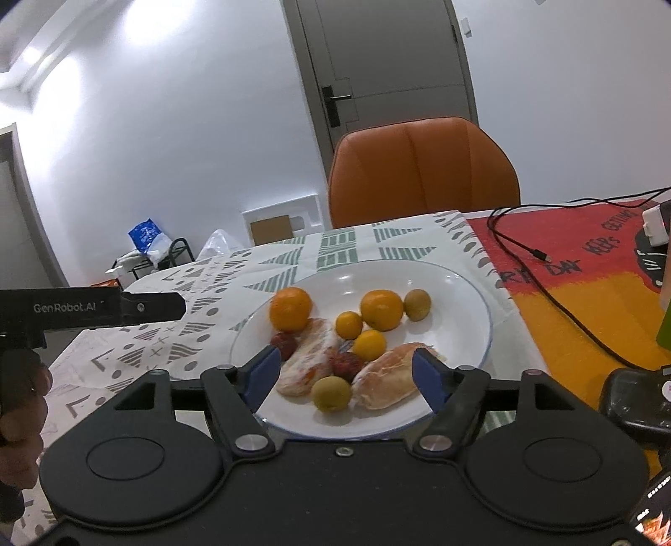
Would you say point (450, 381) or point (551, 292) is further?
point (551, 292)

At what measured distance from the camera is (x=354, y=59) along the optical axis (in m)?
1.353

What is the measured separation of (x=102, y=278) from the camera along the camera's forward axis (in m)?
2.041

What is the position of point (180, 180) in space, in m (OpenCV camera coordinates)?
(-1.027, -0.600, 1.695)

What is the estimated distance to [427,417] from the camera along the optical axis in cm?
15.5

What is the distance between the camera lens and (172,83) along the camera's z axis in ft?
4.573

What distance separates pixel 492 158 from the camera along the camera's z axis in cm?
67.2

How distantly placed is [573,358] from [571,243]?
0.223 meters

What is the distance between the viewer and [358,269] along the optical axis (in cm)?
32.5

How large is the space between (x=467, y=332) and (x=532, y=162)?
1166mm

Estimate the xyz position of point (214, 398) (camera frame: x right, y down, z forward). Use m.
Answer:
(-0.034, 0.032, 0.073)

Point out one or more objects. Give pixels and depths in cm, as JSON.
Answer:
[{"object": "patterned tablecloth", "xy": [201, 319], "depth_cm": 36.9}, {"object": "white plate", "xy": [457, 294], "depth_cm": 25.4}, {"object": "orange chair", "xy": [424, 172], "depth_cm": 75.0}]

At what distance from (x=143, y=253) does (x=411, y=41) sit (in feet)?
6.628

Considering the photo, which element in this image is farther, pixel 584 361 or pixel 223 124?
pixel 223 124

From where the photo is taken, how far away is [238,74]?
1.396 m

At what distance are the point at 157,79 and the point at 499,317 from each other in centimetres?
210.8

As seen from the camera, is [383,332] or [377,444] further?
[383,332]

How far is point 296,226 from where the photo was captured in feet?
5.871
